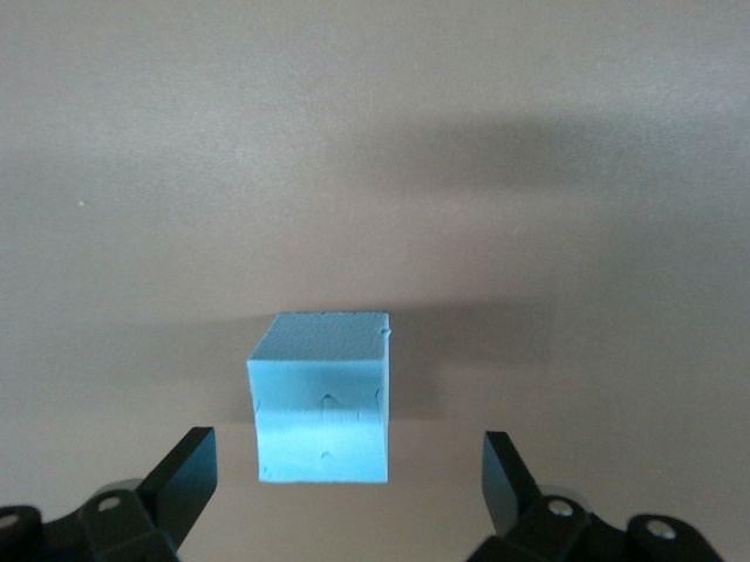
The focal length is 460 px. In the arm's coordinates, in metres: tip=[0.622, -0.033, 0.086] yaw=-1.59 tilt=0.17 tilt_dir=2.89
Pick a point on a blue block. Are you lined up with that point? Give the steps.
Blue block: at (321, 397)
Going straight down, the gripper lands at: (356, 416)
Offset right in the picture ~ -0.014 m
Offset up in the picture ~ 0.010 m
Picture right, in the arm's axes = (cos(yaw), sin(yaw)) = (cos(-1.59), sin(-1.59)) = (-0.019, -1.000)
Picture up, in the arm's axes = (-sin(yaw), cos(yaw)) = (1.000, -0.019)
Move = offset right * picture right + offset up * picture up = -0.014 * (-0.019, -1.000) + 0.010 * (1.000, -0.019) = (0.010, 0.014) m
Target = tip + move = (0.622, -0.033) + (0.010, 0.014) = (0.632, -0.019) m
Distance to move = sqrt(0.010**2 + 0.014**2) = 0.017 m
Lined up (within 0.02 m)? 0.017 < 0.02, so yes
